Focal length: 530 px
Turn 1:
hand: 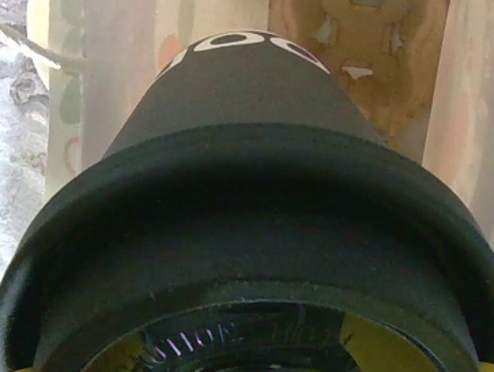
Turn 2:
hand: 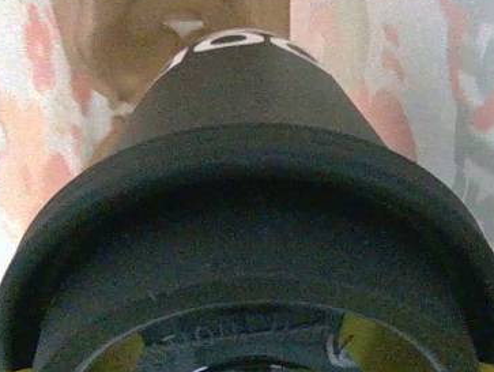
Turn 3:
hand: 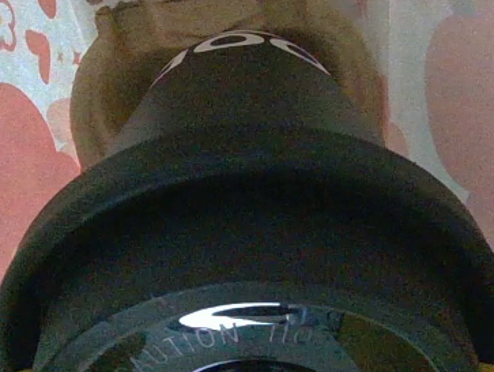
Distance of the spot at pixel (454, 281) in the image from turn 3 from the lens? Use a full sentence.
From where the picture was taken, the spot at pixel (454, 281) in the image from turn 3 is about 8.1 cm away.

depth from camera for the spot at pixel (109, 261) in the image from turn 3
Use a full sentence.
In camera coordinates, the spot at pixel (109, 261) in the image from turn 3 has a depth of 7.1 cm.

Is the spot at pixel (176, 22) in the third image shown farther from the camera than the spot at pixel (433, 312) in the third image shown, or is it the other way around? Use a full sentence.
Of the spot at pixel (176, 22) in the third image shown and the spot at pixel (433, 312) in the third image shown, the camera is farther from the spot at pixel (176, 22) in the third image shown.

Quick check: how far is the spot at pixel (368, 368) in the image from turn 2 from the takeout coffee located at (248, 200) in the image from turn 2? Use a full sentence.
As the crow flies, the spot at pixel (368, 368) in the image from turn 2 to the takeout coffee located at (248, 200) in the image from turn 2 is 2.9 cm.

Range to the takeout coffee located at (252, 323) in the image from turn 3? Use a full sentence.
The camera's distance to the takeout coffee located at (252, 323) in the image from turn 3 comes out to 6.7 cm.

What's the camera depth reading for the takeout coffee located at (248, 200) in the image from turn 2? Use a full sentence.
The camera's distance to the takeout coffee located at (248, 200) in the image from turn 2 comes out to 7.2 cm.

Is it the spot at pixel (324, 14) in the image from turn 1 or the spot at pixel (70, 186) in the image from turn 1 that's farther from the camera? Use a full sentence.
Of the spot at pixel (324, 14) in the image from turn 1 and the spot at pixel (70, 186) in the image from turn 1, the camera is farther from the spot at pixel (324, 14) in the image from turn 1.

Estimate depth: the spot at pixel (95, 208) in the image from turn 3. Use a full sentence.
The depth of the spot at pixel (95, 208) in the image from turn 3 is 7.2 cm.

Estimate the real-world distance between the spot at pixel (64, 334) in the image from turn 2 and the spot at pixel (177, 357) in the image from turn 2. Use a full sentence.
The estimated distance from the spot at pixel (177, 357) in the image from turn 2 to the spot at pixel (64, 334) in the image from turn 2 is 1.5 cm.

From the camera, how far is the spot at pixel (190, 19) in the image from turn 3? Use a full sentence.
The distance from the camera to the spot at pixel (190, 19) in the image from turn 3 is 16.2 cm.

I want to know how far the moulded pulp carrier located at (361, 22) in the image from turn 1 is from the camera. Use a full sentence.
The moulded pulp carrier located at (361, 22) in the image from turn 1 lies at roughly 34.6 cm from the camera.

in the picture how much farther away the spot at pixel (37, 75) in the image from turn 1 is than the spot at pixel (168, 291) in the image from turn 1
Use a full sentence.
Depth-wise, the spot at pixel (37, 75) in the image from turn 1 exceeds the spot at pixel (168, 291) in the image from turn 1 by 39.8 cm.

